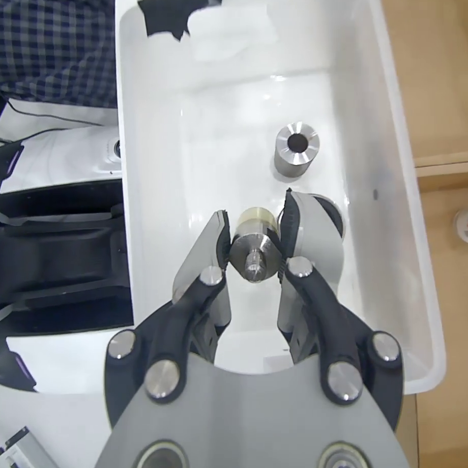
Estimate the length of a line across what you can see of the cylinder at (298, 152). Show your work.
Physical size ≈ 3.7 cm
Endpoints: (276, 137), (311, 161)
Size in the image = √((311 − 276)² + (161 − 137)²) = 42 px
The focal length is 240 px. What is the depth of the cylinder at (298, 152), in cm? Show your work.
Depth = focal length × physical size / size in the image = 240 × 3.7 / 42 = 21.1 cm
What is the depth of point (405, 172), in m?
0.160
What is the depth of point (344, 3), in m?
0.185
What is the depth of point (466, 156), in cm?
18.8
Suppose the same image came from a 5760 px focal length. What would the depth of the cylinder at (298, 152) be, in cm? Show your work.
Depth = focal length × physical size / size in the image = 5760 × 3.7 / 42 = 507.4 cm
